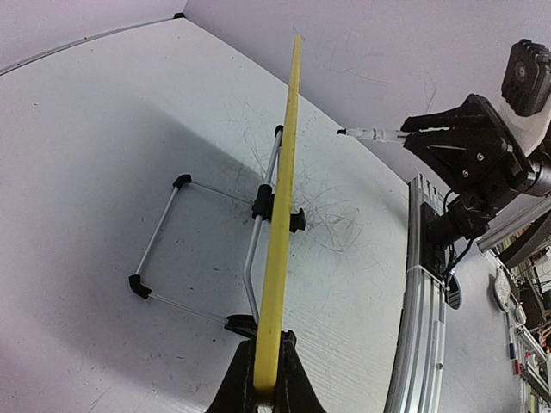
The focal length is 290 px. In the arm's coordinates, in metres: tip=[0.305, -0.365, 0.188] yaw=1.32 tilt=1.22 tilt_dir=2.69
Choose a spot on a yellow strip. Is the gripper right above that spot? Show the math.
Yellow strip: pixel (269, 337)
Going straight down, the gripper lands at: (171, 382)
Gap right in the picture ≈ -0.013 m (as if seen from straight overhead; perspective puts the point's pixel right of the landing spot)
Gap up in the picture ≈ -0.002 m
Picture right, in the arm's axes = (cos(yaw), sin(yaw)) = (cos(1.32), sin(1.32)) = (0.248, 0.969)
Picture up, in the arm's axes = (-sin(yaw), cos(yaw)) = (-0.969, 0.248)
Move = gap right × picture right + gap up × picture up = -0.013 × (0.248, 0.969) + (-0.002) × (-0.969, 0.248) = (-0.001, -0.013) m
New position = tip + move = (0.305, -0.365) + (-0.001, -0.013) = (0.304, -0.378) m
Length of the move = √((-0.001)² + (-0.013)²) = 0.013 m
Lined up (within 0.02 m)? 0.013 < 0.02, so yes
